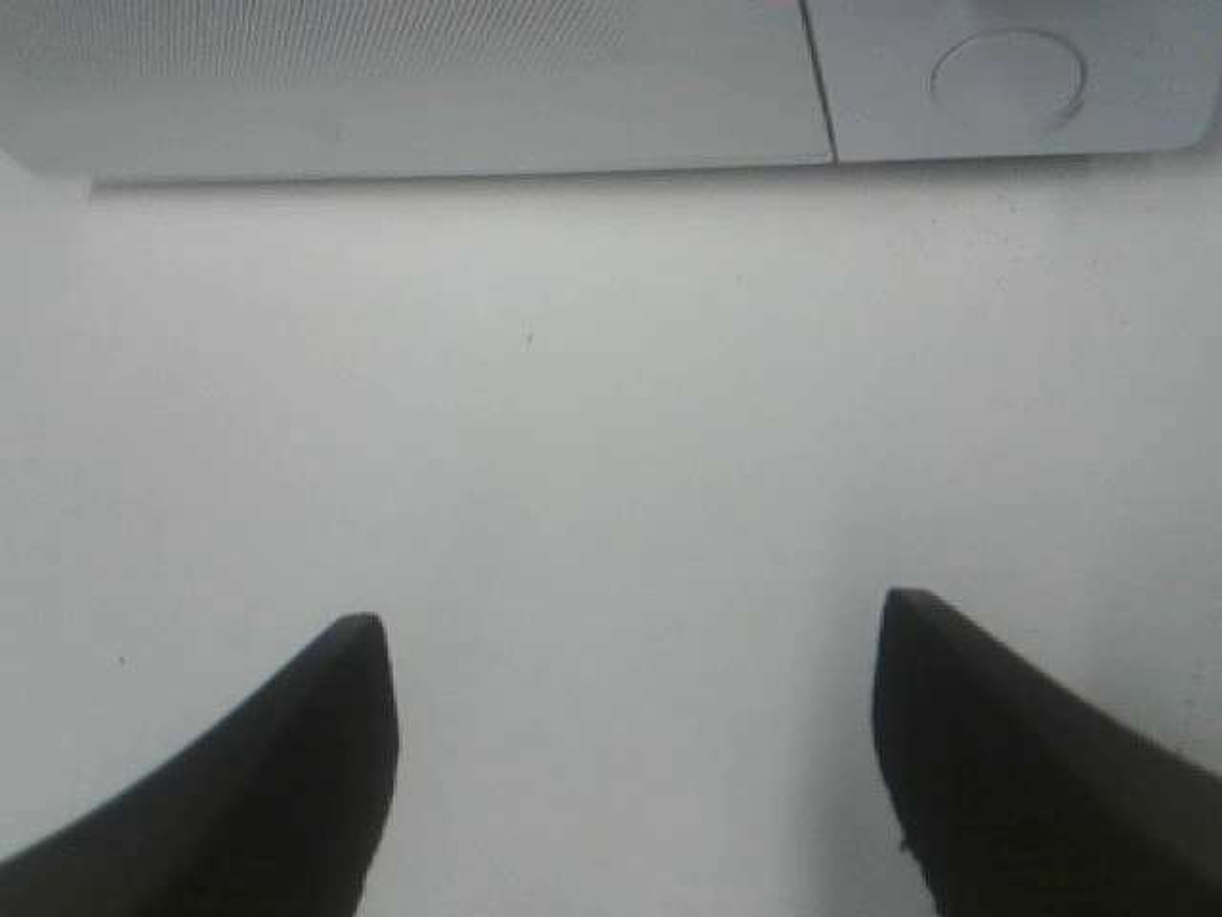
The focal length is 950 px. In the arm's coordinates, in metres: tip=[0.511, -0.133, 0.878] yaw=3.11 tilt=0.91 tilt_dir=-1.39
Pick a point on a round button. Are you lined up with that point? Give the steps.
Round button: at (1007, 75)
Going straight down, the gripper lands at: (729, 802)
Offset right in the picture ≈ 0.082 m
Offset up in the picture ≈ 0.150 m
Picture right, in the arm's axes = (cos(yaw), sin(yaw)) = (cos(3.11), sin(3.11)) = (-1.000, 0.032)
Picture up, in the arm's axes = (-sin(yaw), cos(yaw)) = (-0.032, -1.000)
Move = offset right × picture right + offset up × picture up = 0.082 × (-1.000, 0.032) + 0.150 × (-0.032, -1.000) = (-0.087, -0.147) m
New position = tip + move = (0.511, -0.133) + (-0.087, -0.147) = (0.424, -0.280) m
Distance to move = √((-0.087)² + (-0.147)²) = 0.171 m
Lined up (within 0.02 m)? 0.171 ≥ 0.02, so no
